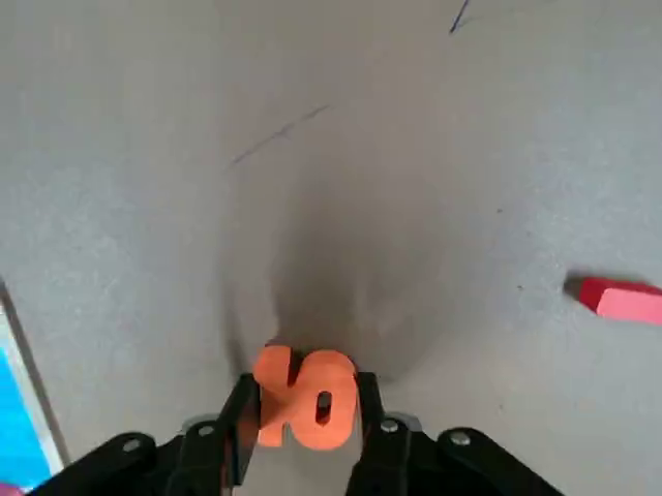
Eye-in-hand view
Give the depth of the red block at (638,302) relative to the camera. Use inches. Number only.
5.9
